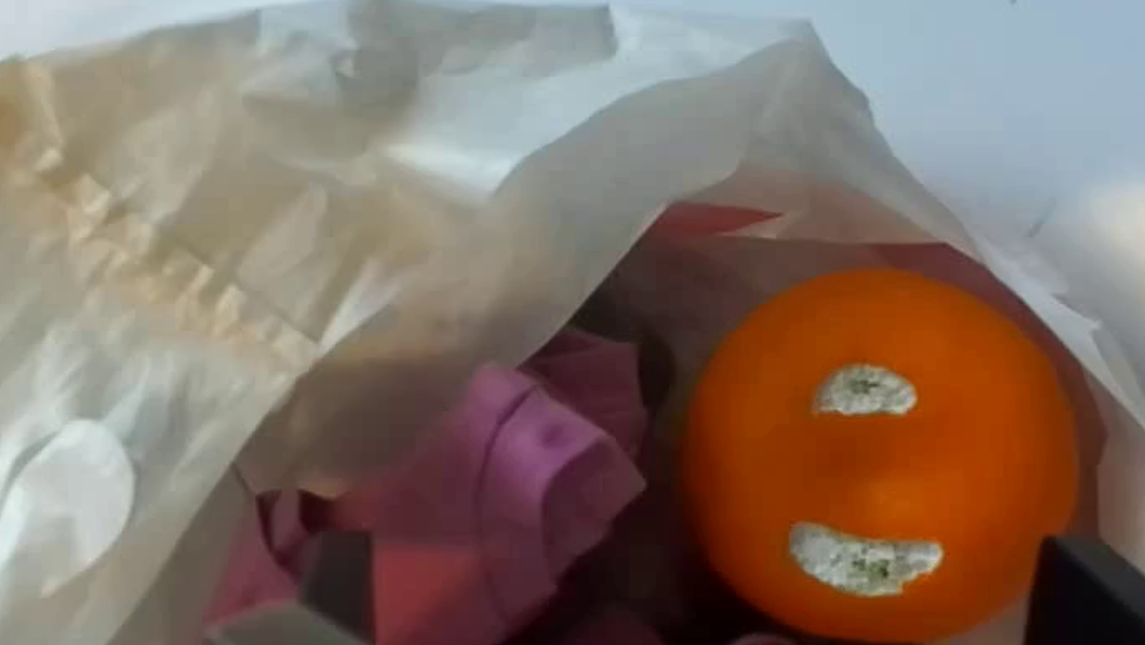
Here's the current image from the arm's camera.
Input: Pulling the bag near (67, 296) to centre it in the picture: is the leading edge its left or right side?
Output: right
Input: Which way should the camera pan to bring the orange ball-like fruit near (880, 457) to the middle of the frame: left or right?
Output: right
